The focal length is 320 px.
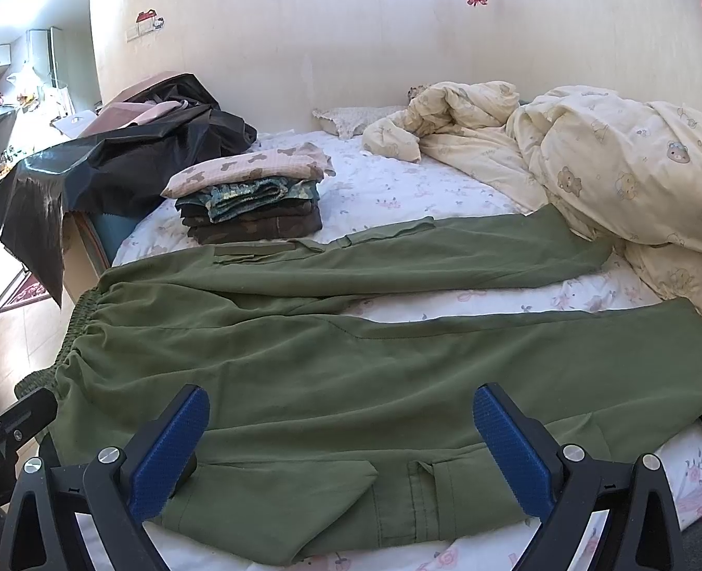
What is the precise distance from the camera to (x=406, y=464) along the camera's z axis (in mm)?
224

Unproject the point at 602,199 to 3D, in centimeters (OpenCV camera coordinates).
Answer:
(46.0, -16.0, 43.5)

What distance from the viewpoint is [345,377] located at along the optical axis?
0.31 m

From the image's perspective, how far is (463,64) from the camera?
1.38m

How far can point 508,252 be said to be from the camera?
486mm

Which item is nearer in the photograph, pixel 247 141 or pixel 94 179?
pixel 94 179

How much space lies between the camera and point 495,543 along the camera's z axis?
16.8 centimetres

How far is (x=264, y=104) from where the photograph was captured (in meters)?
1.39

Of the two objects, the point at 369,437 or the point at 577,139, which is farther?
the point at 577,139

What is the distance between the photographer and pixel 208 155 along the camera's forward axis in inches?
35.85

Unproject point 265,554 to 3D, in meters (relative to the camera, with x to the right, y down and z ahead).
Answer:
(-0.059, 0.189, 0.161)

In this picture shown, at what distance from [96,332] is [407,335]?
1.328ft

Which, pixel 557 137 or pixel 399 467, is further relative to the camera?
pixel 557 137

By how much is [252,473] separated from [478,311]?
1.040 feet

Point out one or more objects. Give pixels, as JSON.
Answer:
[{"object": "quilt", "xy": [640, 168]}]

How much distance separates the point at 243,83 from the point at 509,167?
1306 millimetres

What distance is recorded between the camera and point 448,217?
1.994ft

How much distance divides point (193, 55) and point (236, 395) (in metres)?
1.65
